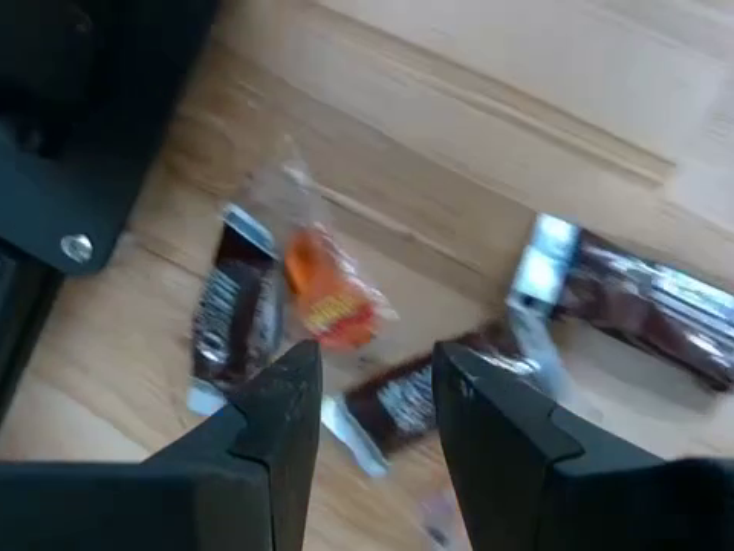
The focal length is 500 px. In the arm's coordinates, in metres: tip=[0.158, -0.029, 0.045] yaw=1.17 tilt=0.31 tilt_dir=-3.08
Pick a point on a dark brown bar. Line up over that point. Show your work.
Dark brown bar: pixel (409, 401)
Going straight down, the gripper lands at: (393, 321)
Offset right in the picture ≈ 0.005 m
Offset up in the picture ≈ -0.025 m
Picture right, in the arm's axes = (cos(yaw), sin(yaw)) = (cos(1.17), sin(1.17)) = (0.390, 0.921)
Picture up, in the arm's axes = (-sin(yaw), cos(yaw)) = (-0.921, 0.390)
Move = offset right · picture right + offset up · picture up = 0.005 · (0.390, 0.921) + (-0.025) · (-0.921, 0.390) = (0.025, -0.005) m
Target = tip + move = (0.158, -0.029) + (0.025, -0.005) = (0.183, -0.034) m
Length of the move = √(0.025² + (-0.005)²) = 0.025 m
Lined up already (within 0.02 m)? 0.025 ≥ 0.02, so no
